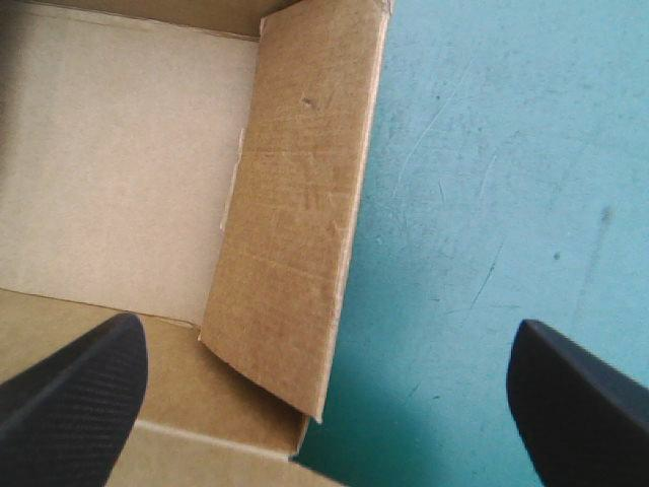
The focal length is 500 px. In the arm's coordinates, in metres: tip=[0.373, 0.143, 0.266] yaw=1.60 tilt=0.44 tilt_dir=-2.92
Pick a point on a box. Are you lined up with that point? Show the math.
Box: at (186, 139)
Where the gripper would land: (339, 322)
Offset right in the picture ≈ -0.103 m
Offset up in the picture ≈ 0.093 m
Picture right, in the arm's axes = (cos(yaw), sin(yaw)) = (cos(1.60), sin(1.60)) = (-0.029, 1.000)
Picture up, in the arm's axes = (-sin(yaw), cos(yaw)) = (-1.000, -0.029)
Move = offset right * picture right + offset up * picture up = -0.103 * (-0.029, 1.000) + 0.093 * (-1.000, -0.029) = (-0.090, -0.106) m
Target = tip + move = (0.373, 0.143) + (-0.090, -0.106) = (0.283, 0.037) m
Length of the move = sqrt((-0.090)^2 + (-0.106)^2) = 0.139 m
Lined up (within 0.02 m)? 0.139 >= 0.02, so no
